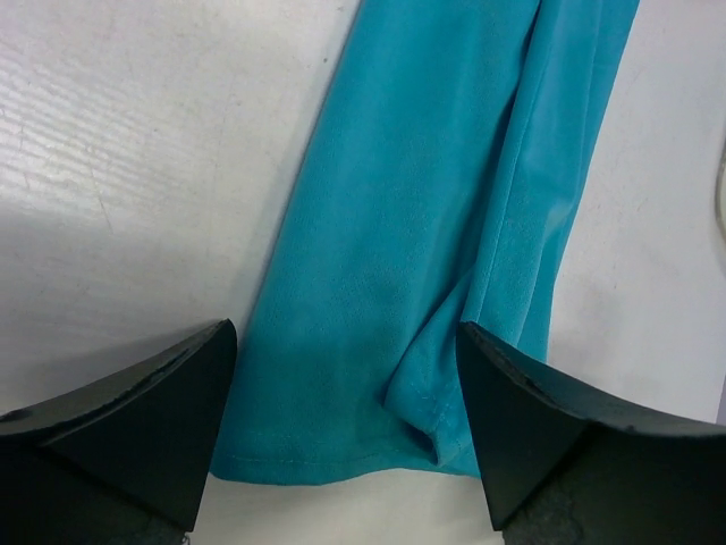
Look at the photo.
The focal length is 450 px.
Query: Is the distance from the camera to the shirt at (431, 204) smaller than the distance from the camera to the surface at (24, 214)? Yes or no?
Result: no
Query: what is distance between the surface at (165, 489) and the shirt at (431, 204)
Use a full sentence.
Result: As the crow flies, the surface at (165, 489) to the shirt at (431, 204) is 5.6 in.
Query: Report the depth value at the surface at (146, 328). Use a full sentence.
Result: Judging by eye, the surface at (146, 328) is 5.3 in from the camera.
